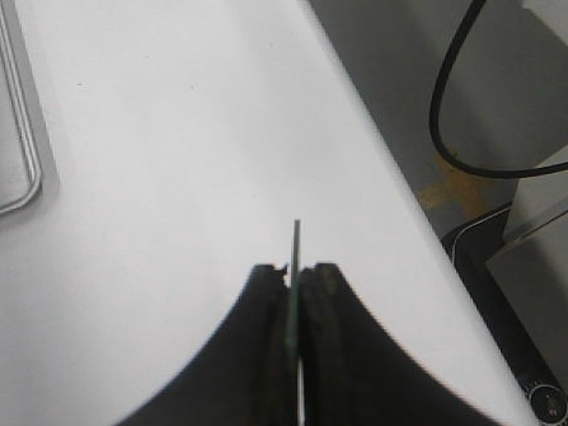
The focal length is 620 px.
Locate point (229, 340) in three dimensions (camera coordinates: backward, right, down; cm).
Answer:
(-9.1, -0.8, 1.8)

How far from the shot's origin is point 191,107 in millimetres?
361

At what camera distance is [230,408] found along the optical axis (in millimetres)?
71

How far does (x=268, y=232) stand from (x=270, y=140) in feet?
0.176

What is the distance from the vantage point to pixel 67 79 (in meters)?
0.379

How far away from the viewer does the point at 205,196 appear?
0.341 meters

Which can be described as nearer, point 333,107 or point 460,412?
point 460,412

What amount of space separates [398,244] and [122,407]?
0.155 meters

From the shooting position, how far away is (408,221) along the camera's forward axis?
12.65 inches

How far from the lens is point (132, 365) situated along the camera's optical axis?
315 mm

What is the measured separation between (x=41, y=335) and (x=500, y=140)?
959mm

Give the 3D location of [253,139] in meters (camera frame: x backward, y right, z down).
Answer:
(-0.349, -0.017, -0.042)

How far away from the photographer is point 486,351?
0.974 feet

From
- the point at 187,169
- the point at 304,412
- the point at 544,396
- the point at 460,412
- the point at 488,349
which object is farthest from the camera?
the point at 544,396

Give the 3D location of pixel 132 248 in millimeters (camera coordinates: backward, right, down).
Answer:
(-336, -80, 19)

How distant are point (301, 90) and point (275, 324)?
0.895 feet

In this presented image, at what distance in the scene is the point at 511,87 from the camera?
1145 mm

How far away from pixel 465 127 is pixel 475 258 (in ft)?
1.016

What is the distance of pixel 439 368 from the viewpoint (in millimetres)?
297

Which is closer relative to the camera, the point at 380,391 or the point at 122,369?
the point at 380,391

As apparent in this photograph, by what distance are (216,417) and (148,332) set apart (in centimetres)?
26.1

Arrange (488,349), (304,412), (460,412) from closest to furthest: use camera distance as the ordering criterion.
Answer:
(460,412), (304,412), (488,349)

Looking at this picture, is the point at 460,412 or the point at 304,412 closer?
the point at 460,412
